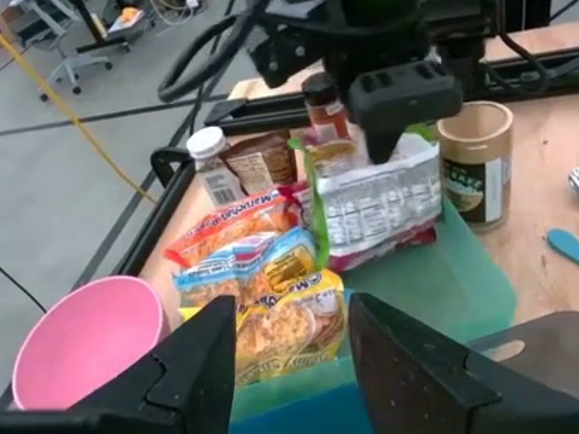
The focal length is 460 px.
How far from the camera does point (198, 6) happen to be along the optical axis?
4.407 m

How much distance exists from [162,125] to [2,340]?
154.7 cm

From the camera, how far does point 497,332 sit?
301mm

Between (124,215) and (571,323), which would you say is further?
(124,215)

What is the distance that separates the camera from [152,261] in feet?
1.844

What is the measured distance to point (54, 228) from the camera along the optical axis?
232.3cm

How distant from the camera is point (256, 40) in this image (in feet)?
0.947

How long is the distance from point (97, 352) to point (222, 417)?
0.425 meters

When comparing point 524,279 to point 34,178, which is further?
point 34,178

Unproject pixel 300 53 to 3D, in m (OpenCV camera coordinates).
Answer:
(0.006, -0.102, 0.293)

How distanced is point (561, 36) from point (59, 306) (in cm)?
70.7

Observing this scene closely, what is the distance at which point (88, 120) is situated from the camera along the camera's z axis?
3.259 meters

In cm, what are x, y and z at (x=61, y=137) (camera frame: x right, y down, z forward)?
(-163.6, -57.4, 317.3)

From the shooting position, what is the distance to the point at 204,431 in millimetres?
67

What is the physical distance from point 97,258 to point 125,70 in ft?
7.520

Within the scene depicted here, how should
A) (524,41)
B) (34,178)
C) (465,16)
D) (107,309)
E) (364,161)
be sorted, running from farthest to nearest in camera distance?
1. (34,178)
2. (524,41)
3. (465,16)
4. (107,309)
5. (364,161)

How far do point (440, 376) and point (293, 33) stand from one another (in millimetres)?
257

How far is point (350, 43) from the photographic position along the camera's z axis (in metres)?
0.292

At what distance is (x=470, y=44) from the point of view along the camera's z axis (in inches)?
22.75

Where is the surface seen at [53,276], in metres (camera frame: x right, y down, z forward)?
(-1.095, 0.276, 2.030)

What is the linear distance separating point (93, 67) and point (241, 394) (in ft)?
14.439

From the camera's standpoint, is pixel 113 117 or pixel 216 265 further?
pixel 113 117

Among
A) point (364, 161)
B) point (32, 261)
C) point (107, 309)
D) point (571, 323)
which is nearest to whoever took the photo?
point (571, 323)
